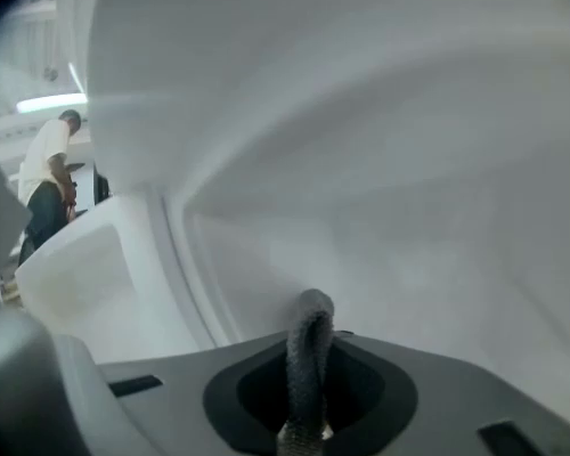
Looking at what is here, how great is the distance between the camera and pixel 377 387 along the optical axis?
0.141 ft

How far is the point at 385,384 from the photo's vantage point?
0.039 metres

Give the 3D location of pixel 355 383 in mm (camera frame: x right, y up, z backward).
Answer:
(29, -71, -56)

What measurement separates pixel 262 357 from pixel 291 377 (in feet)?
0.081

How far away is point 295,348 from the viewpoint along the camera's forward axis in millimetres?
75

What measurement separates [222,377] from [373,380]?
59 millimetres

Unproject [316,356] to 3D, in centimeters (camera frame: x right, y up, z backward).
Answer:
(1.5, -7.0, -7.8)

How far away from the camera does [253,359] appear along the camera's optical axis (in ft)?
0.208

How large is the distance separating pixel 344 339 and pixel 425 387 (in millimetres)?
48

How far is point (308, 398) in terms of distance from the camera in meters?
0.068

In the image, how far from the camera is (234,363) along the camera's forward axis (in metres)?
0.060

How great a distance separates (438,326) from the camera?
0.400ft

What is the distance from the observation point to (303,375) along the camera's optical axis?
7.1 centimetres
